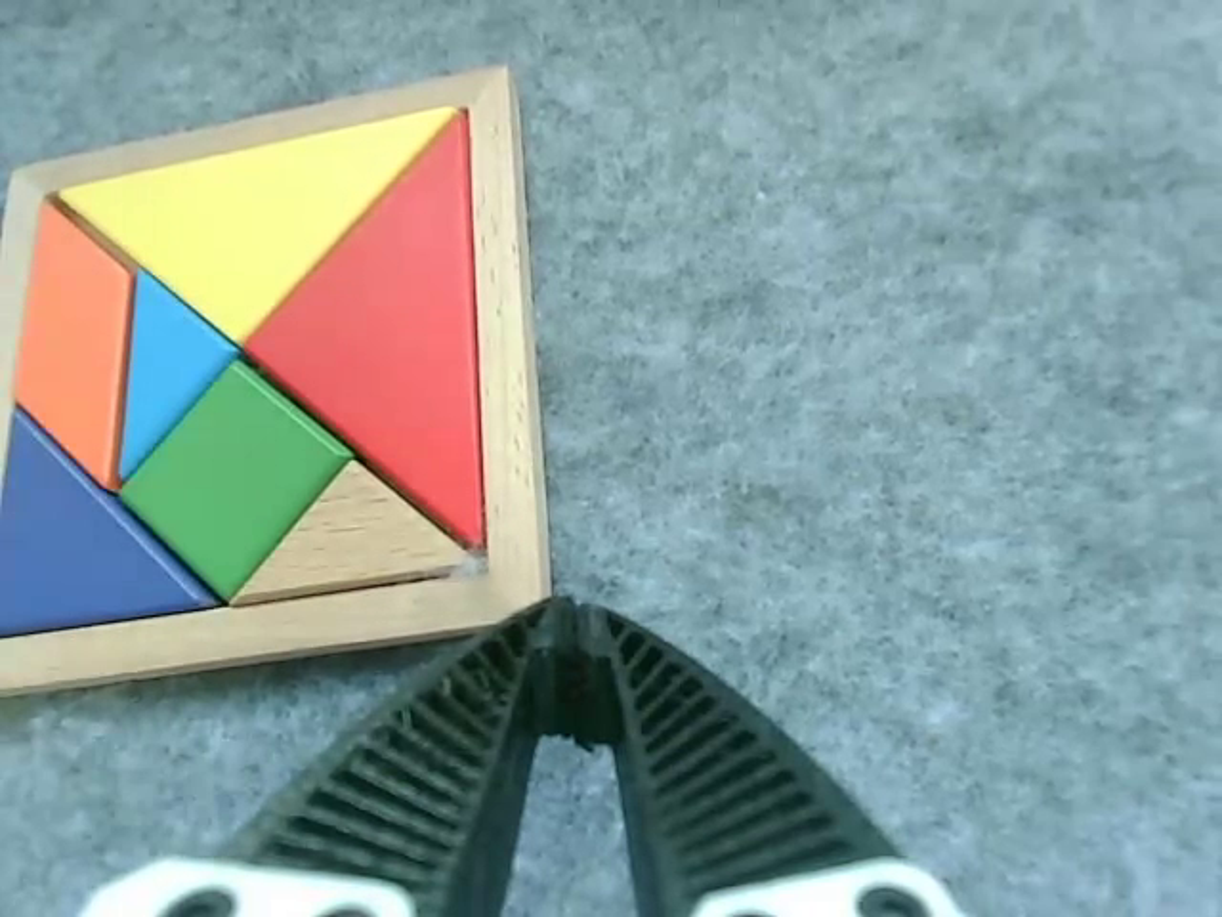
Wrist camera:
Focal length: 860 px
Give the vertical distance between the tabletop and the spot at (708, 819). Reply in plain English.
It's 5.4 centimetres up.
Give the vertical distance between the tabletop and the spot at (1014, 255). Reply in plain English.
Its height is 0.0 centimetres.
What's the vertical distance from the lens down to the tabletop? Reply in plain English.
The camera is at 14.6 centimetres.
